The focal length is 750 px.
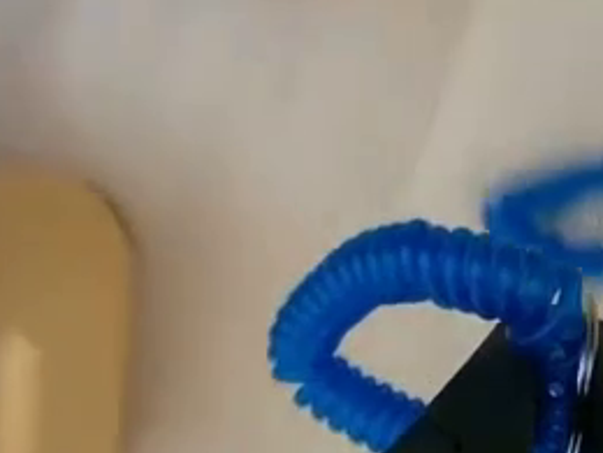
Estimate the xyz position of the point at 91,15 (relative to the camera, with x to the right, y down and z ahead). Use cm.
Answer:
(-6.9, -7.1, 27.4)

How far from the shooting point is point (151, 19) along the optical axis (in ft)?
0.86

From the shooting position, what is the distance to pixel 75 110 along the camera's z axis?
0.28 metres

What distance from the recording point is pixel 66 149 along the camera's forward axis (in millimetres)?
282

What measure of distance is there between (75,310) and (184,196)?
49 mm

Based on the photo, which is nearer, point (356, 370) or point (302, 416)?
point (356, 370)

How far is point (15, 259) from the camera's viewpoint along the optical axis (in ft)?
0.75

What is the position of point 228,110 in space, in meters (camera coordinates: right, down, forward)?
(-0.022, -0.038, 0.253)

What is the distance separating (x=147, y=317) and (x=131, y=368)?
0.02 meters

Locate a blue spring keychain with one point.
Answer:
(404,305)

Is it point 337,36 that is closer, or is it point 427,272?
point 427,272

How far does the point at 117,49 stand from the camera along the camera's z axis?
0.27 m

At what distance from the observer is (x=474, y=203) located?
0.728ft

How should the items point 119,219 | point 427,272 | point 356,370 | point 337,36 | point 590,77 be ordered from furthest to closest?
point 119,219
point 337,36
point 590,77
point 356,370
point 427,272

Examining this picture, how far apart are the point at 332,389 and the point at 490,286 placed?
0.04 m

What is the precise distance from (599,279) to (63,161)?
0.612 feet

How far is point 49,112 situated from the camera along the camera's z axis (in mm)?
283

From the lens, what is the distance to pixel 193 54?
0.26 m
